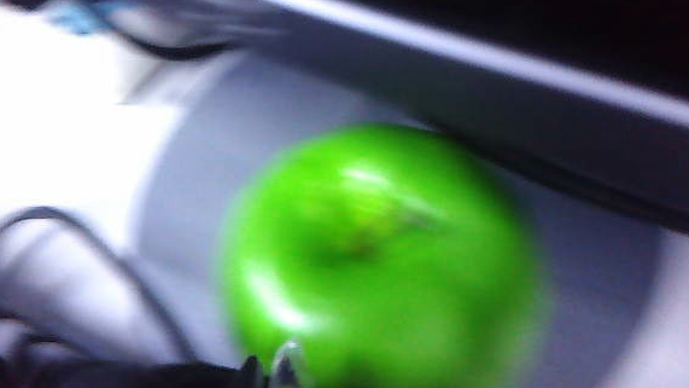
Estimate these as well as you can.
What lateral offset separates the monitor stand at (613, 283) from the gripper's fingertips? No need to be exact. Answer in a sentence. Taken left-right from the claw, the monitor stand at (613, 283) is located 10 centimeters to the right.
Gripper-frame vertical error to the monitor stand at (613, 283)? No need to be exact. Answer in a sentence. The up/down move of the end effector in its own frame that lines it up with the monitor stand at (613, 283) is 5 centimeters down.
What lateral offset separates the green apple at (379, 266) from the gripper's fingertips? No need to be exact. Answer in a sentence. Taken left-right from the claw, the green apple at (379, 266) is located 2 centimeters to the right.
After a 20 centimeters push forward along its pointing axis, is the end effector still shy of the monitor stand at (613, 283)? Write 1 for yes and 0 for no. 0
